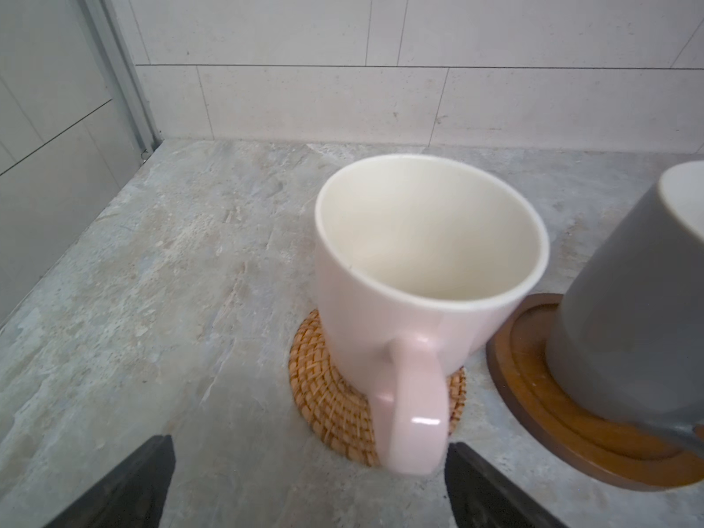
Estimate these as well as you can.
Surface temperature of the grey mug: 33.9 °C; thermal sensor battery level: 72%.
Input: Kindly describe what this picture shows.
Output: A pink mug with a white interior stands on a woven coaster beside a grey mug on a wooden coaster, on a grey stone-patterned surface before a tiled wall, with two dark gripper fingers at the lower edge.
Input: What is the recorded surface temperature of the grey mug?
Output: 33.9 °C
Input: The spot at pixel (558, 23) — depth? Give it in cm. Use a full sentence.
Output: From the lens, the spot at pixel (558, 23) is about 36.5 cm away.
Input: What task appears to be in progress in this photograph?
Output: The gripper appears to be handling or positioning a mug by its handle.
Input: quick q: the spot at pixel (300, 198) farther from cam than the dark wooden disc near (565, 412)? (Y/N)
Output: Y
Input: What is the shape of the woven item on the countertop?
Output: The woven item is round and flat.
